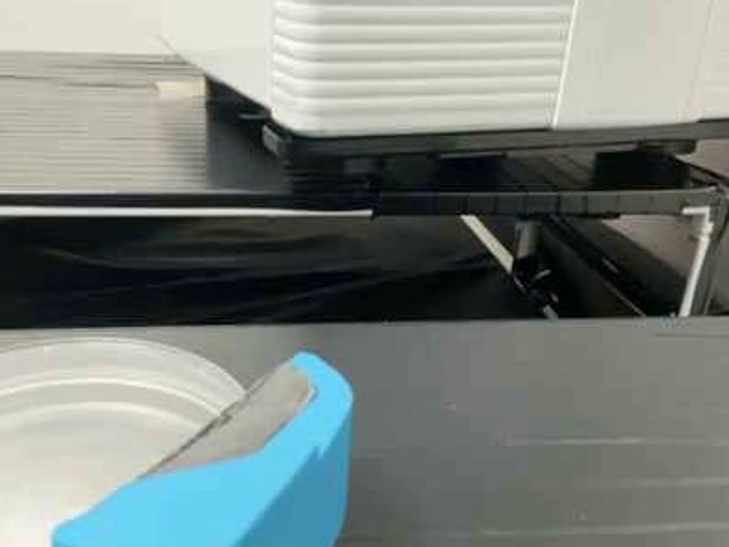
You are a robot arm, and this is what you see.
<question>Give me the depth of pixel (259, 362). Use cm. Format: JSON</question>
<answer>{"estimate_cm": 25.3}</answer>
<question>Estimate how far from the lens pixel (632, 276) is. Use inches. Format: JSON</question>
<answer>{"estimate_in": 22.2}</answer>
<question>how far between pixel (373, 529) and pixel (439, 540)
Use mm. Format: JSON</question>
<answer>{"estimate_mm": 14}</answer>
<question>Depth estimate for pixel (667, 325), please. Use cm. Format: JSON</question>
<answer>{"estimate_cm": 29.4}</answer>
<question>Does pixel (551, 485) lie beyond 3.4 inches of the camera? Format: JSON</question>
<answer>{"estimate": true}</answer>
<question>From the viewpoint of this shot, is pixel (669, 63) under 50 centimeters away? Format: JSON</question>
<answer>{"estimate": true}</answer>
